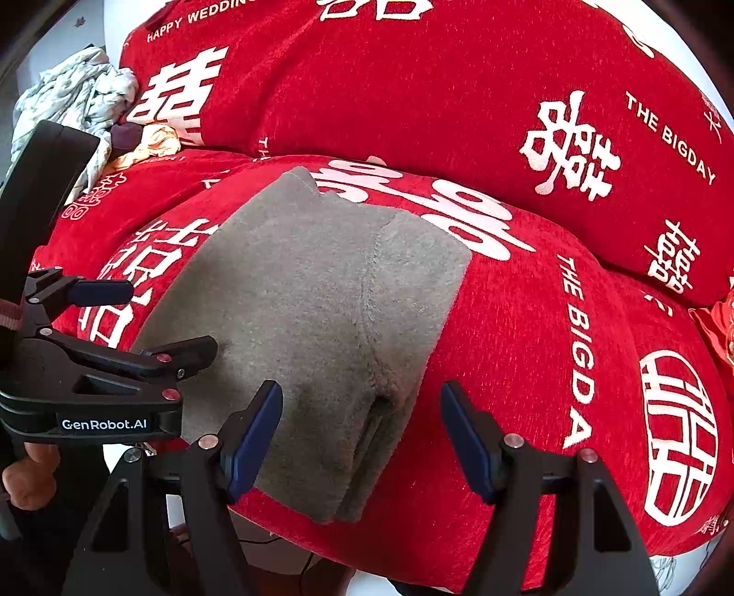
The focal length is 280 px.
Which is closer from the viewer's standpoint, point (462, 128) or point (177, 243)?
point (177, 243)

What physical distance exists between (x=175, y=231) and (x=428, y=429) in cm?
36.8

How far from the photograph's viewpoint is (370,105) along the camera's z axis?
0.380m

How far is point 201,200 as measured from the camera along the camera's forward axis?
0.367 meters

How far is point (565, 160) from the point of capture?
31.6 cm

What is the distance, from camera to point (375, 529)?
0.154 meters

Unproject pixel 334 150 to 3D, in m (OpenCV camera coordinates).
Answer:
(-0.049, -0.310, 0.474)

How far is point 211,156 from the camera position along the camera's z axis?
20.51 inches

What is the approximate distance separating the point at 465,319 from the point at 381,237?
101 millimetres

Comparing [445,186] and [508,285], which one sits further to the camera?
[445,186]

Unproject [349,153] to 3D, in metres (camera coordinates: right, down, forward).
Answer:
(-0.021, -0.300, 0.473)

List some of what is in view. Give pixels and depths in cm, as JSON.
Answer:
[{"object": "matching backrest", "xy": [413, 91], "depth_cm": 34.5}]

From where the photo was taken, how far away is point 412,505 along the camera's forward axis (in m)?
0.157

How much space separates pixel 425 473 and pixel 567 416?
0.444ft

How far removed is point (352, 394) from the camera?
146mm

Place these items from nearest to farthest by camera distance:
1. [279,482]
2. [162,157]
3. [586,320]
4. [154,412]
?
1. [154,412]
2. [279,482]
3. [586,320]
4. [162,157]

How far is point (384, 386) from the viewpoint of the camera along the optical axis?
0.143m

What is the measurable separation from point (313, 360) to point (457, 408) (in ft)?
0.298
